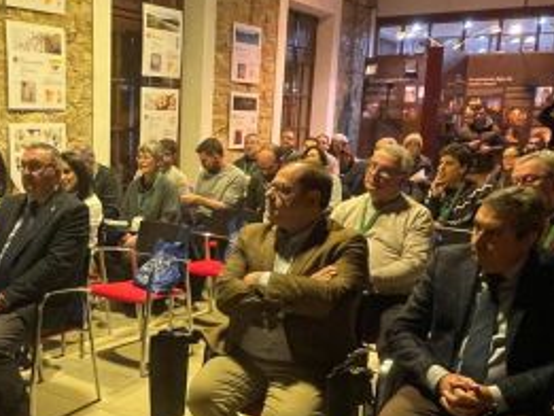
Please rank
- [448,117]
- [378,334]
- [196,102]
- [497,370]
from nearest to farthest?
[497,370] < [378,334] < [196,102] < [448,117]

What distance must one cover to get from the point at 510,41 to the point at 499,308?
32.7 ft

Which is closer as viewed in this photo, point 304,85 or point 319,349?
point 319,349

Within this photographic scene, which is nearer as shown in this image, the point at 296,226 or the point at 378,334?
the point at 296,226

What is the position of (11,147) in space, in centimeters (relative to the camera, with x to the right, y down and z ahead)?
(-216, -51, 528)

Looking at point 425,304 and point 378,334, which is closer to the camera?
point 425,304

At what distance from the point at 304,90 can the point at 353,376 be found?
28.2ft

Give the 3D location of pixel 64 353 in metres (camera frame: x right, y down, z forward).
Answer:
(-1.32, 0.91, 4.03)

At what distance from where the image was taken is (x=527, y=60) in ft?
33.1

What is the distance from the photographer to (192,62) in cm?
767

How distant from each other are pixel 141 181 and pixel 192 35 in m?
2.95

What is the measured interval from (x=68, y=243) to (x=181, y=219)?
2.14 m

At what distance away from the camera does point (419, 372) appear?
2.21 metres

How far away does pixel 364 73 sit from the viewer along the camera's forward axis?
11.4 meters

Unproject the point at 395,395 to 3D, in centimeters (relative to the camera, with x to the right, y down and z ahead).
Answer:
(37, 61, 229)

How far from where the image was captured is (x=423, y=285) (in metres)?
2.38

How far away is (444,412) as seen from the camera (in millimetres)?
2185

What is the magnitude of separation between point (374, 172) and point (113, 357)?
196cm

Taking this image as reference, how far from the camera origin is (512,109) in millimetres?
10129

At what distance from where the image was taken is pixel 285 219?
2503mm

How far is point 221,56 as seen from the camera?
8.00 metres

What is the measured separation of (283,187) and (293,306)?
43 centimetres

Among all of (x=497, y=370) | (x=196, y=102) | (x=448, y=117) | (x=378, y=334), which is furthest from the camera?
(x=448, y=117)
